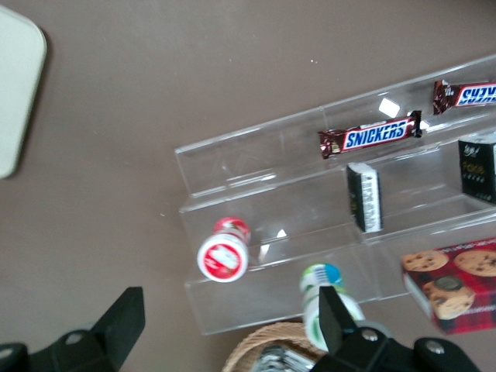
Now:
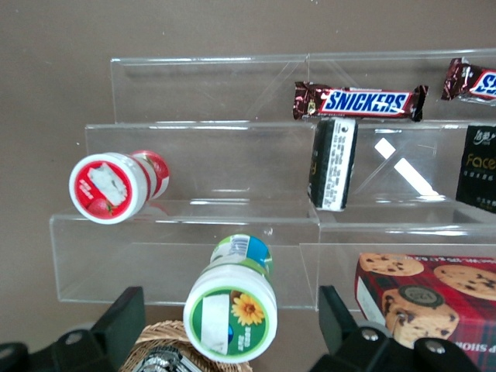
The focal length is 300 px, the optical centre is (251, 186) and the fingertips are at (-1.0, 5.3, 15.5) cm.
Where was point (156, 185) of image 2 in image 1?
[246, 241]
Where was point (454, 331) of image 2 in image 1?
[473, 302]
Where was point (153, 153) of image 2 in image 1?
[234, 218]
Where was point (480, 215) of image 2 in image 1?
[482, 204]
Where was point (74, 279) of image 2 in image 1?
[211, 319]
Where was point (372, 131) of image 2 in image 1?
[387, 160]
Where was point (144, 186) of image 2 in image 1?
[246, 251]
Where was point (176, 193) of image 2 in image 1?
[253, 237]
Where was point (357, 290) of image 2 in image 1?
[405, 283]
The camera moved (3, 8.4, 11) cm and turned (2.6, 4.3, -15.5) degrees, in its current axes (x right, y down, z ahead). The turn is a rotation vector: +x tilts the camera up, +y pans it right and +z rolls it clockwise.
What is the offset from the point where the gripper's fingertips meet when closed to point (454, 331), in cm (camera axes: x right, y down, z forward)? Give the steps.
Same point in image 1: (473, 302)
Lens distortion: small
Corrected for the turn = (473, 302) rotated by (-2.6, -4.3, 15.5) degrees = (406, 363)
Parallax in x = 406 - 454 = -48 px
Pixels from centre = 406 - 251 = 155 px
Depth = (focal length * move right - pixels from centre * move ahead) / parallax = (300 * 3 - 155 * 11) / (-48) = (900 - 1705) / (-48) = -805 / (-48) = 16.8 cm
Right of the camera ≈ 11.6 cm
Down from the camera ≈ 8.2 cm
Offset = (right, down, depth) - fingertips = (11.6, 8.2, 16.8) - (-1.0, 5.3, 15.5) = (12.6, 2.9, 1.3) cm
Between the fingers? no
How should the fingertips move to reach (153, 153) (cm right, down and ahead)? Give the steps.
Same point in image 1: (234, 218)
Lens distortion: small
Corrected for the turn = (234, 218) rotated by (-2.6, -4.3, 15.5) degrees = (201, 223)
Parallax in y = 223 - 153 = 70 px
Pixels from centre = 223 - 186 = 37 px
Depth = (focal length * move down - pixels from centre * move ahead) / parallax = (300 * 8.4 - 37 * 11) / 70 = (2520 - 407) / 70 = 2113 / 70 = 30.2 cm
Right of the camera = (x - centre x) * depth / focal length = (153 - 251) * 30.2 / 300 = -9.9 cm
Down from the camera = (y - centre y) * depth / focal length = (153 - 186) * 30.2 / 300 = -3.3 cm
Offset = (right, down, depth) - fingertips = (-9.9, -3.3, 30.2) - (-1.0, 5.3, 15.5) = (-8.9, -8.6, 14.7) cm
Between the fingers? no
